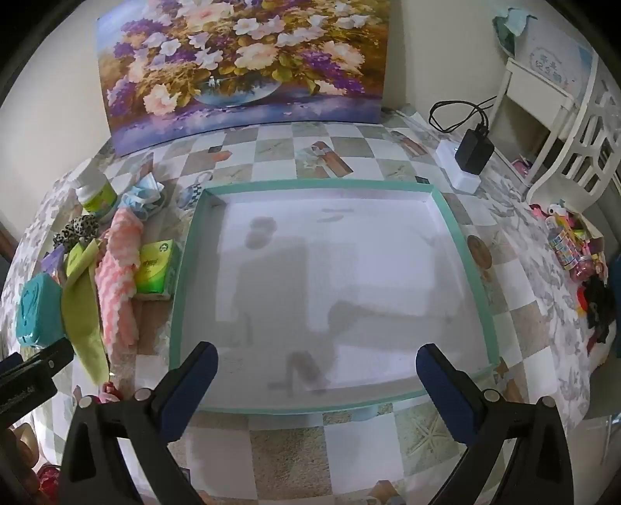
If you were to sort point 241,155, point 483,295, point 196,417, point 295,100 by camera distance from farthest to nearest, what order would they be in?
1. point 295,100
2. point 241,155
3. point 483,295
4. point 196,417

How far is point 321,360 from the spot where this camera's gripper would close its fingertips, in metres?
0.078

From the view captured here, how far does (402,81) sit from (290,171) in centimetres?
40.4

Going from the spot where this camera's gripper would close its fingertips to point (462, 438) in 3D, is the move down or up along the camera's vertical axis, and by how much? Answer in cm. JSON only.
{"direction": "down", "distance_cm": 1.9}

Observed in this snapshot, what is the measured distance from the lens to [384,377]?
19.1 centimetres

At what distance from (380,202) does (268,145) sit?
21.1cm

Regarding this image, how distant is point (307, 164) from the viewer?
0.324m

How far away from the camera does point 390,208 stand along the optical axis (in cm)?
28.5

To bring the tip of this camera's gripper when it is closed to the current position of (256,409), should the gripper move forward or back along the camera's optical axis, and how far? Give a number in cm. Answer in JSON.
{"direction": "forward", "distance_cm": 3.9}

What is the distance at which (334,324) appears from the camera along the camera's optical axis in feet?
0.699

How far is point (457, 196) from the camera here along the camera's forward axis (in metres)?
0.320

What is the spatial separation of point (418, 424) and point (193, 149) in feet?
1.697

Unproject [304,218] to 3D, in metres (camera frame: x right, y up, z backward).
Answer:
(-0.012, 0.063, -0.269)

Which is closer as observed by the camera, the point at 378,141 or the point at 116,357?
the point at 116,357

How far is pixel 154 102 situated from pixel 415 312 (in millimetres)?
580

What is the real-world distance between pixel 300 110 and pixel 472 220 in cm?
36.7

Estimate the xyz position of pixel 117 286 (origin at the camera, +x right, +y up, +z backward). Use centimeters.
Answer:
(-19.0, -1.2, -17.1)

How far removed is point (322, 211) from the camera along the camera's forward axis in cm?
27.6

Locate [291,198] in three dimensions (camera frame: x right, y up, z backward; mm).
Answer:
(-28, 92, -280)

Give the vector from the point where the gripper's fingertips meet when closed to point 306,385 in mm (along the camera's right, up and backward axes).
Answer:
(-8, -58, -57)

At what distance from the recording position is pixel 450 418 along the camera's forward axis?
64 millimetres

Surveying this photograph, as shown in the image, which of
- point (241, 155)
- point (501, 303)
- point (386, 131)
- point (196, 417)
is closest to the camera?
point (196, 417)

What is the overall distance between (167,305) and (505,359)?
1.260 ft

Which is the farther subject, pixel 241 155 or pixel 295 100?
pixel 295 100

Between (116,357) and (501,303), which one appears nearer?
(116,357)

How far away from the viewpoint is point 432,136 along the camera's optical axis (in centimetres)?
41.1

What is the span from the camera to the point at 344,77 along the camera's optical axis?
1.106 ft
